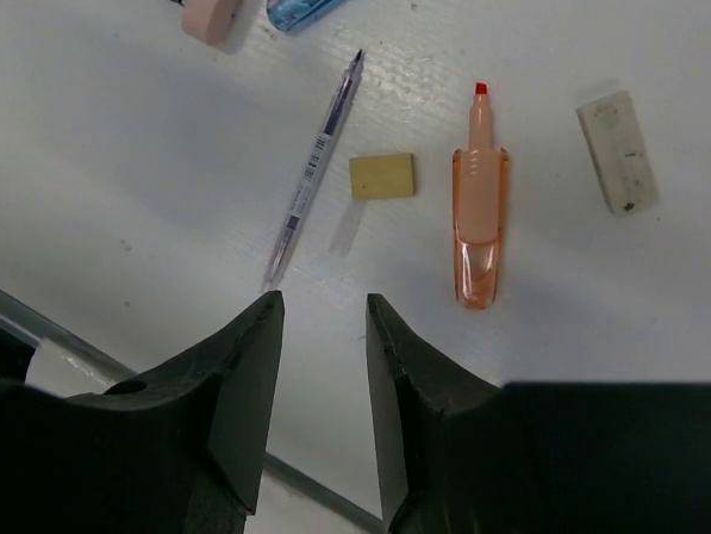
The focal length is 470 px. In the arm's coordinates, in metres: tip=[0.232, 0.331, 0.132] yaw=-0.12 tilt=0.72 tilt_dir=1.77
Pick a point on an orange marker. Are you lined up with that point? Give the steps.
Orange marker: pixel (479, 200)
Going straight down, the gripper lands at: (386, 240)
Gap right in the picture ~ 0.048 m
Gap up in the picture ~ 0.024 m
Picture right, in the arm's axes = (cos(yaw), sin(yaw)) = (cos(-0.12), sin(-0.12)) = (0.993, -0.120)
Picture up, in the arm's axes = (-sin(yaw), cos(yaw)) = (0.120, 0.993)
Move = gap right * picture right + gap up * picture up = 0.048 * (0.993, -0.120) + 0.024 * (0.120, 0.993) = (0.051, 0.018) m
Goal = tip + move = (0.232, 0.331) + (0.051, 0.018) = (0.283, 0.349) m
Distance to move = sqrt(0.051**2 + 0.018**2) = 0.054 m
Lined up (within 0.02 m)? 0.054 >= 0.02, so no
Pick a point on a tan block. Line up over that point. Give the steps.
Tan block: pixel (380, 177)
Going straight down, the gripper lands at: (386, 240)
Gap right in the picture ~ -0.001 m
Gap up in the picture ~ 0.035 m
Picture right, in the arm's axes = (cos(yaw), sin(yaw)) = (cos(-0.12), sin(-0.12)) = (0.993, -0.120)
Picture up, in the arm's axes = (-sin(yaw), cos(yaw)) = (0.120, 0.993)
Move = gap right * picture right + gap up * picture up = -0.001 * (0.993, -0.120) + 0.035 * (0.120, 0.993) = (0.003, 0.035) m
Goal = tip + move = (0.232, 0.331) + (0.003, 0.035) = (0.235, 0.366) m
Distance to move = sqrt(0.003**2 + 0.035**2) = 0.035 m
Lined up already (within 0.02 m)? 0.035 >= 0.02, so no
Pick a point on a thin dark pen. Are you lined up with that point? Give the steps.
Thin dark pen: pixel (312, 171)
Going straight down, the gripper lands at: (386, 240)
Gap right in the picture ~ -0.042 m
Gap up in the picture ~ 0.037 m
Picture right, in the arm's axes = (cos(yaw), sin(yaw)) = (cos(-0.12), sin(-0.12)) = (0.993, -0.120)
Picture up, in the arm's axes = (-sin(yaw), cos(yaw)) = (0.120, 0.993)
Move = gap right * picture right + gap up * picture up = -0.042 * (0.993, -0.120) + 0.037 * (0.120, 0.993) = (-0.037, 0.042) m
Goal = tip + move = (0.232, 0.331) + (-0.037, 0.042) = (0.195, 0.373) m
Distance to move = sqrt((-0.037)**2 + 0.042**2) = 0.056 m
Lined up (within 0.02 m)? 0.056 >= 0.02, so no
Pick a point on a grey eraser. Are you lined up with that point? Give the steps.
Grey eraser: pixel (616, 154)
Going straight down, the gripper lands at: (386, 240)
Gap right in the picture ~ 0.108 m
Gap up in the picture ~ 0.047 m
Picture right, in the arm's axes = (cos(yaw), sin(yaw)) = (cos(-0.12), sin(-0.12)) = (0.993, -0.120)
Picture up, in the arm's axes = (-sin(yaw), cos(yaw)) = (0.120, 0.993)
Move = gap right * picture right + gap up * picture up = 0.108 * (0.993, -0.120) + 0.047 * (0.120, 0.993) = (0.113, 0.034) m
Goal = tip + move = (0.232, 0.331) + (0.113, 0.034) = (0.345, 0.365) m
Distance to move = sqrt(0.113**2 + 0.034**2) = 0.118 m
Lined up (within 0.02 m)? 0.118 >= 0.02, so no
